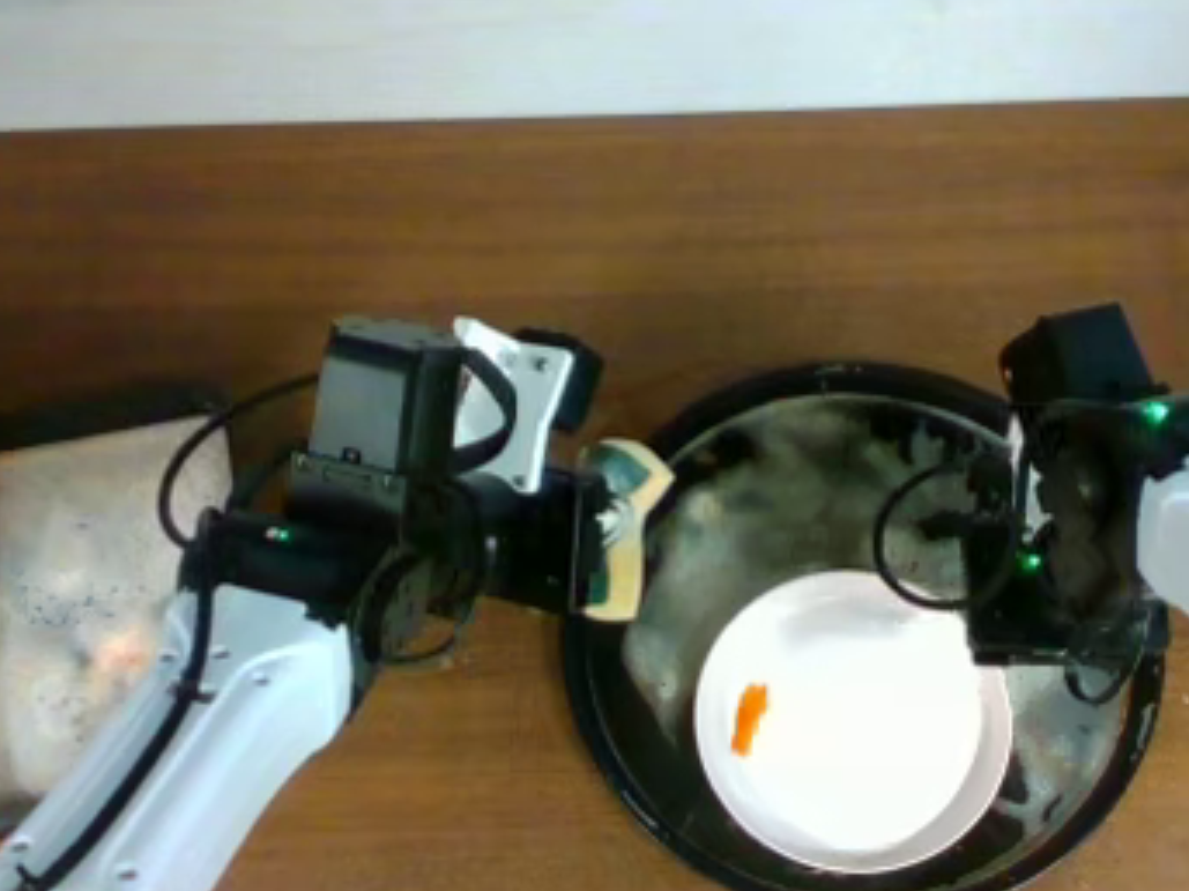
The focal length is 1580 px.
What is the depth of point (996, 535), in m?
0.81
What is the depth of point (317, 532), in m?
0.62
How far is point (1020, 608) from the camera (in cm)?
80.1
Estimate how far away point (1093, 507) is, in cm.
64.5
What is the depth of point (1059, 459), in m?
0.66
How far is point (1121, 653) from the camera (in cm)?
81.8
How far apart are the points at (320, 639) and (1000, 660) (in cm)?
38.7
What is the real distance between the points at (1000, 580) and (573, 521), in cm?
22.6
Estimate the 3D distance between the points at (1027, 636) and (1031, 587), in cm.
2.9
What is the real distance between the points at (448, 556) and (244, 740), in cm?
18.6
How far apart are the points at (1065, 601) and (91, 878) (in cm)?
46.8
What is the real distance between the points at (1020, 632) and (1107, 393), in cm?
14.3
